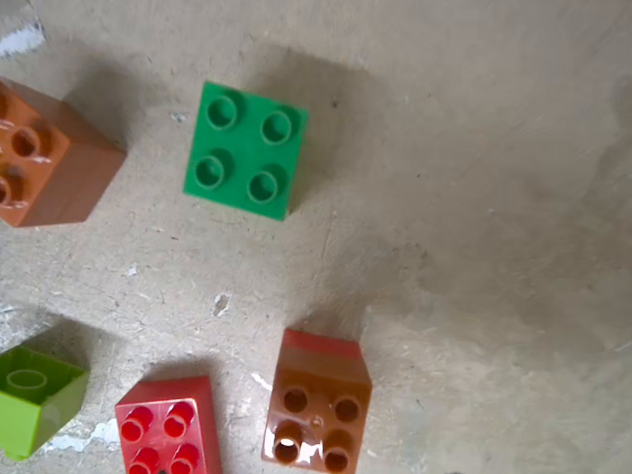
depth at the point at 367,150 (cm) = 16
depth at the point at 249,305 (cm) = 16
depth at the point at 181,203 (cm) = 16
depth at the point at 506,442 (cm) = 17
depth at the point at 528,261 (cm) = 17
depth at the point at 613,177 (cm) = 16
